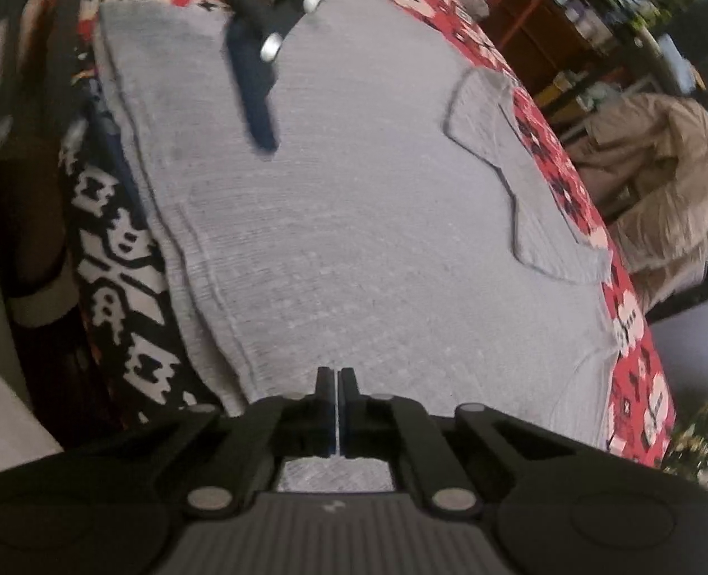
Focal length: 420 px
Who is nearer to the camera, the surface at x=77, y=246 or the sweater at x=350, y=222? the surface at x=77, y=246
How far would I have to move to get from the surface at x=592, y=253 to the sweater at x=350, y=222 in a straight line? (in mm) 303 mm
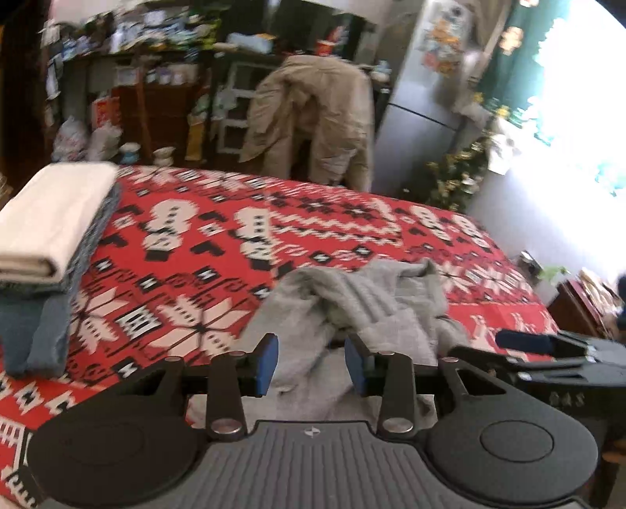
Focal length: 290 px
Who is nearer to the camera, the crumpled grey knit garment at x=364, y=302 or the fridge at x=423, y=102? the crumpled grey knit garment
How far would I have to move to get from the red patterned bedspread at x=219, y=251 to the beige coat at x=313, y=121 in a straight line? (in mm) 955 mm
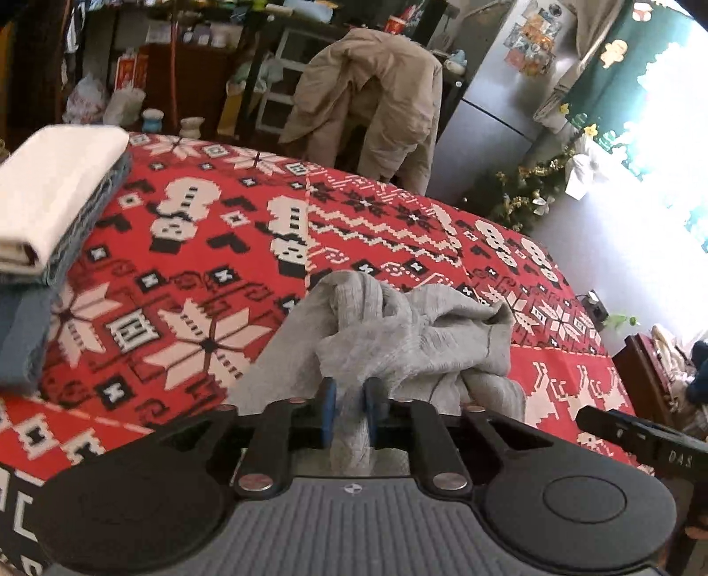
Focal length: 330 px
Who is nearer to the camera, the surface at x=183, y=261 or the surface at x=570, y=134? the surface at x=183, y=261
How far would I have to move to get from the surface at x=570, y=134 to the surface at x=561, y=348 in a straight line? (in mm) 1421 mm
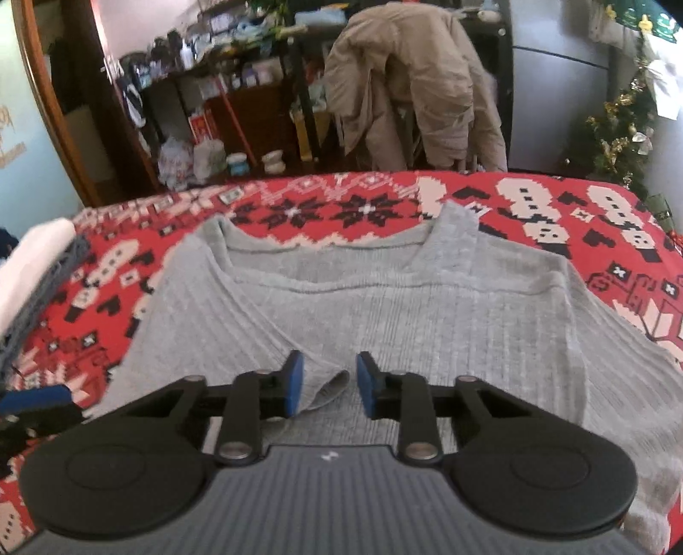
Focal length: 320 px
Who is nearer to the camera, the sleeve cuff at x=331, y=384 or the surface at x=191, y=194? the sleeve cuff at x=331, y=384
How far would I have to move to get from the surface at x=187, y=419 to the sleeve cuff at x=331, y=384 in a straight line? (in mm) 111 mm
